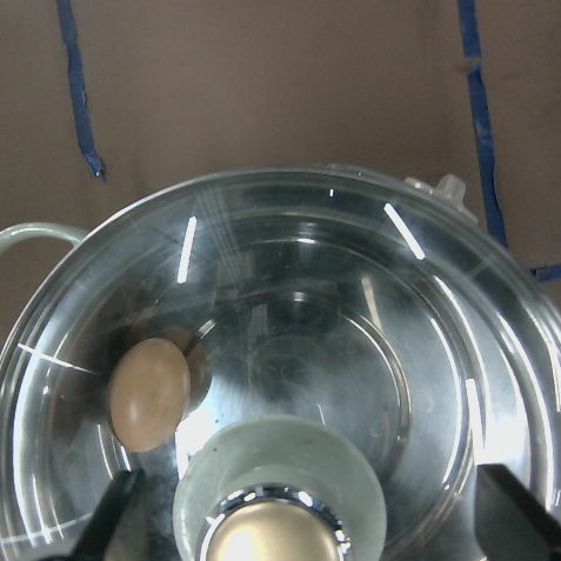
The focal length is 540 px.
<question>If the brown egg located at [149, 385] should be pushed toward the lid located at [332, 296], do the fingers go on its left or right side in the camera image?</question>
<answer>left</answer>
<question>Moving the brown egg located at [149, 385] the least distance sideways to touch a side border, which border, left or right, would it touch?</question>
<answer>left</answer>
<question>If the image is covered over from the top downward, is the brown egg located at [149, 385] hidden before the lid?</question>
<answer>no</answer>
